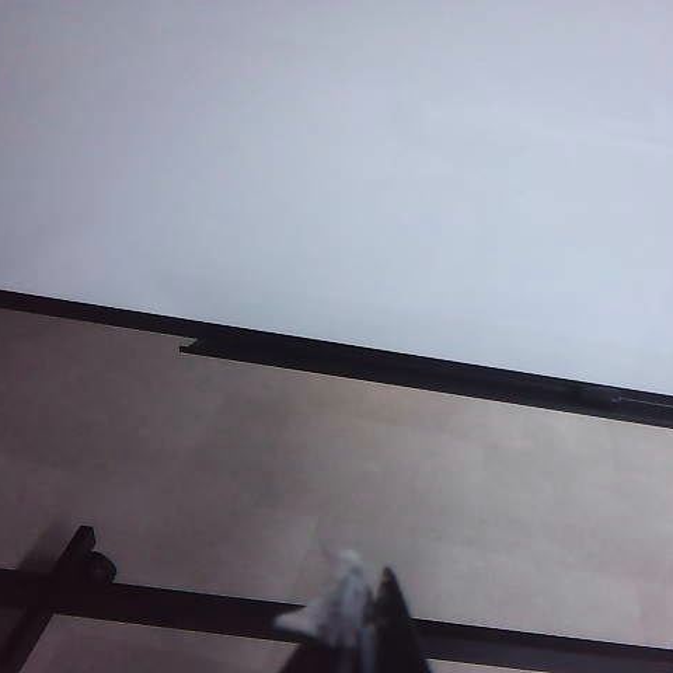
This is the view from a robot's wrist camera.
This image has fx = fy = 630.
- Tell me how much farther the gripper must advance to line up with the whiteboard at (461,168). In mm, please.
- About 378 mm
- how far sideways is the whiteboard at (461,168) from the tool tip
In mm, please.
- 27 mm right
